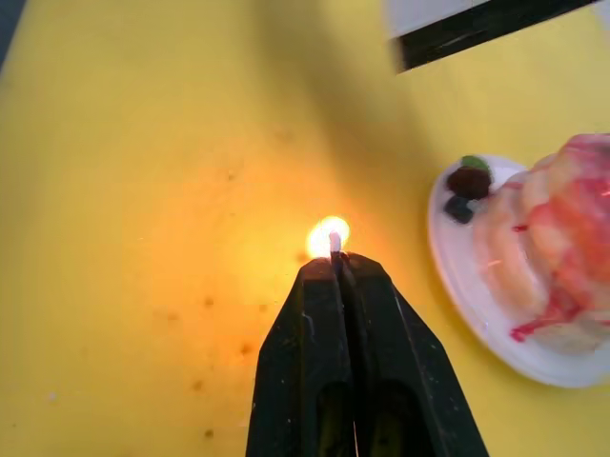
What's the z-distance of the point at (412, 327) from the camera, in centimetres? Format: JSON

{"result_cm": 6.9}

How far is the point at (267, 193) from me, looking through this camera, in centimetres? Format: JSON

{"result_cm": 15.8}

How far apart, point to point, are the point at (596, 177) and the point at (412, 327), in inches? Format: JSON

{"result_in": 4.5}

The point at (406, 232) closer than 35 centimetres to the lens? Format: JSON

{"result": true}

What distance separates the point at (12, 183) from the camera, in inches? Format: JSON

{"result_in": 4.9}

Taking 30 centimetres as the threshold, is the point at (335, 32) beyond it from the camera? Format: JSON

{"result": false}

